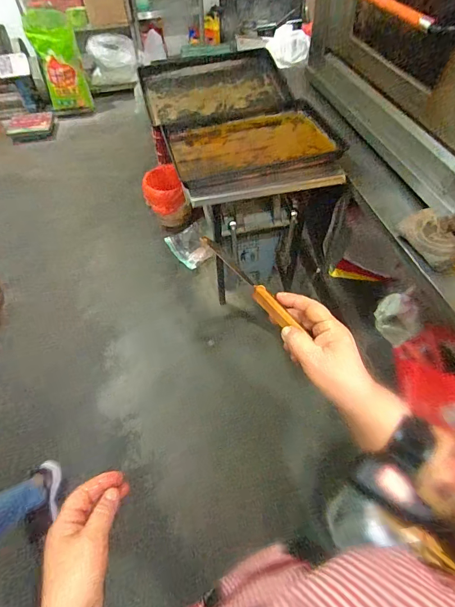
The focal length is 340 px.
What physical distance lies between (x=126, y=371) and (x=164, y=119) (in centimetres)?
107.7

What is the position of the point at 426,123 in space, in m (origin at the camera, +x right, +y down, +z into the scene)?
(0.606, -0.549, 1.046)

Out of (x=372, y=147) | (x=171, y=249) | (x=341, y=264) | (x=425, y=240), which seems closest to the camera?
(x=425, y=240)

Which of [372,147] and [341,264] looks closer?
[372,147]

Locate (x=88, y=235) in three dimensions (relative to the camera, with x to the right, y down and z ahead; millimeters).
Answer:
(-956, -466, 2357)

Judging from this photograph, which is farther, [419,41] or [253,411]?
[253,411]

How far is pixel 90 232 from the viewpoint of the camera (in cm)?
239.4

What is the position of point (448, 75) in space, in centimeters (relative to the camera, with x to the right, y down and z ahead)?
(60.1, -62.0, 93.2)

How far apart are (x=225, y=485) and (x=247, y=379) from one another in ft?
1.364

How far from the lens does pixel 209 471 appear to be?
1.344 metres

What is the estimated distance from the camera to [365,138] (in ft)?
4.309

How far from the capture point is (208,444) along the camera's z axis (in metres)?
1.389

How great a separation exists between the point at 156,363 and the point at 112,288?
1.934 ft

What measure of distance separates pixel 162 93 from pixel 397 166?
100.3cm

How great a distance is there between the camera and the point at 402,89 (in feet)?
3.668

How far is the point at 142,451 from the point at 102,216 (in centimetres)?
179.4

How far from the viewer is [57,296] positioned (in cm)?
191.5

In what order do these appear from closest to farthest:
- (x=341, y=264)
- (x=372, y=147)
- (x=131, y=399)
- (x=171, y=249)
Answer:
(x=372, y=147) < (x=131, y=399) < (x=341, y=264) < (x=171, y=249)

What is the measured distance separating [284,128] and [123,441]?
1.361 m

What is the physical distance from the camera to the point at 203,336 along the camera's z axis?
5.468 feet

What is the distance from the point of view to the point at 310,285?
69.35 inches

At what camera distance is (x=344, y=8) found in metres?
1.282

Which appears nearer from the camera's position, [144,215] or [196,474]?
[196,474]
